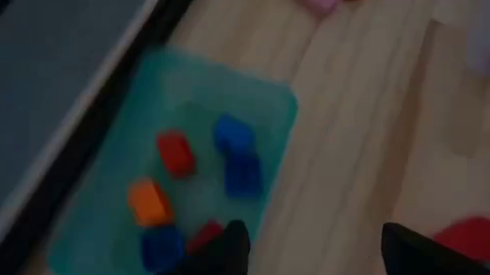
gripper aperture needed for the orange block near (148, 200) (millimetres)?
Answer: 25 mm
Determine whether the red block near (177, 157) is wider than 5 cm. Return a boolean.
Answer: false
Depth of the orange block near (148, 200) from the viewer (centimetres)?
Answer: 25.6 cm
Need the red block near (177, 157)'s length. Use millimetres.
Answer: 40 mm
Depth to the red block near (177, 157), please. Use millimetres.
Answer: 268 mm
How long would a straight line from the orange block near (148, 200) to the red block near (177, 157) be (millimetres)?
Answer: 42 mm
